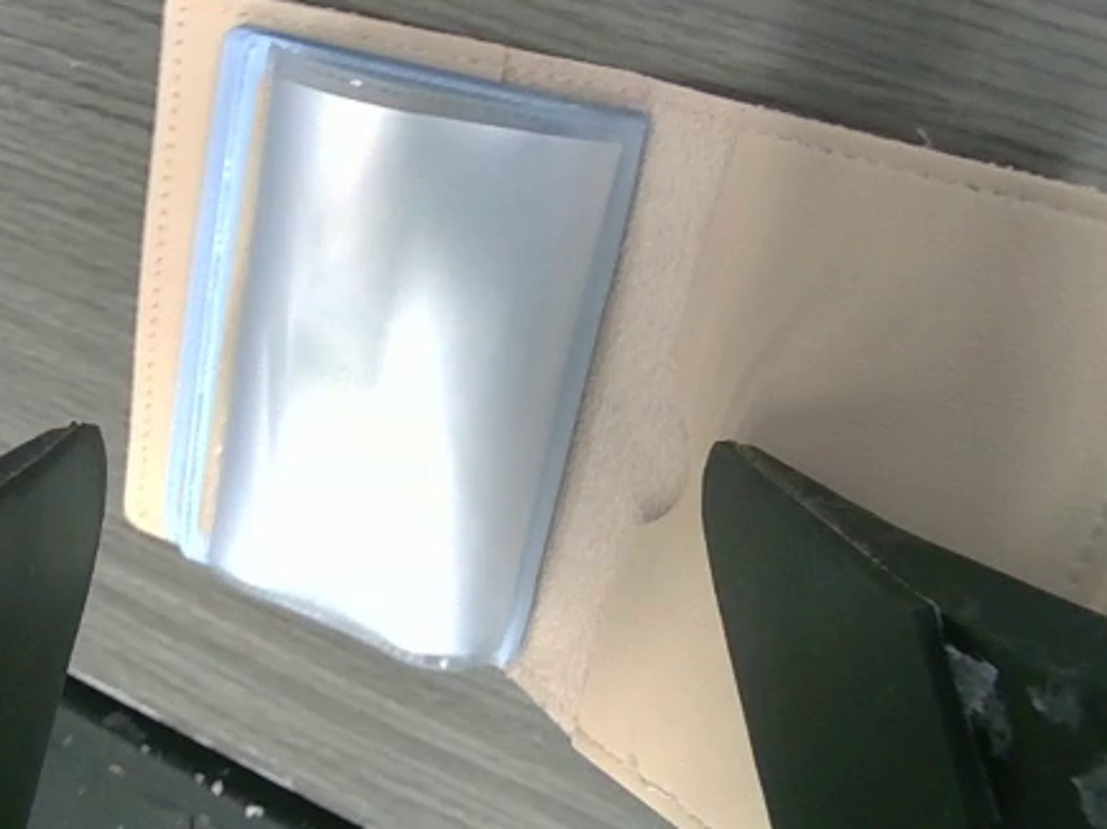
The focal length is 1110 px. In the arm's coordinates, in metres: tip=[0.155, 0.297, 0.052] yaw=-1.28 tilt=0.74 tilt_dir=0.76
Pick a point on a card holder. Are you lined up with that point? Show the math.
Card holder: pixel (929, 320)
Going straight down, the gripper lands at: (453, 419)
Gap right in the picture ~ 0.065 m
Gap up in the picture ~ 0.024 m
Picture right, in the arm's axes = (cos(yaw), sin(yaw)) = (cos(-1.28), sin(-1.28)) = (0.287, -0.958)
Picture up, in the arm's axes = (-sin(yaw), cos(yaw)) = (0.958, 0.287)
Move = gap right * picture right + gap up * picture up = 0.065 * (0.287, -0.958) + 0.024 * (0.958, 0.287) = (0.042, -0.055) m
Goal = tip + move = (0.155, 0.297) + (0.042, -0.055) = (0.197, 0.242) m
Distance to move = sqrt(0.042**2 + (-0.055)**2) = 0.069 m
Lined up (within 0.02 m)? 0.069 >= 0.02, so no
